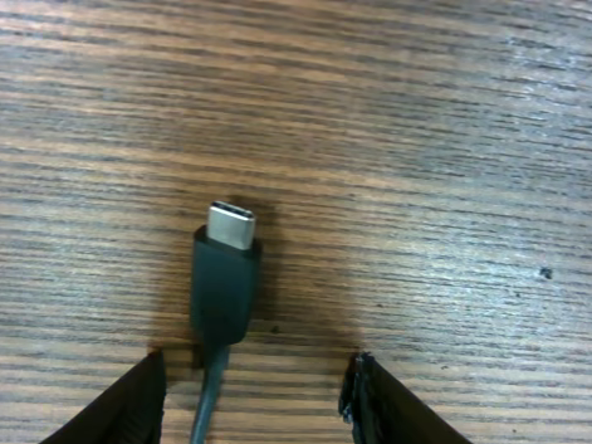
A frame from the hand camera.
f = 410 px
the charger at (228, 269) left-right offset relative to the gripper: left by 0.2 inches
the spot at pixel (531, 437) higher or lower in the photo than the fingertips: lower
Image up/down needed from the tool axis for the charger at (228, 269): up
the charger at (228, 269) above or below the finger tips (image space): above
